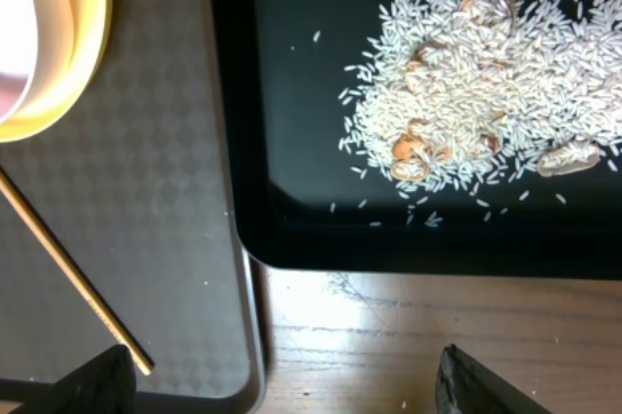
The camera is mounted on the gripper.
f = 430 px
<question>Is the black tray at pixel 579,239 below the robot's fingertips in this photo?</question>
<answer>no</answer>
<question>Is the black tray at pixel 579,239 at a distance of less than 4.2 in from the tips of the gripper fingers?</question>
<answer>no</answer>
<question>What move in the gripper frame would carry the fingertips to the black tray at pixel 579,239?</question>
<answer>right 6.3 in, down 1.2 in, forward 5.3 in</answer>
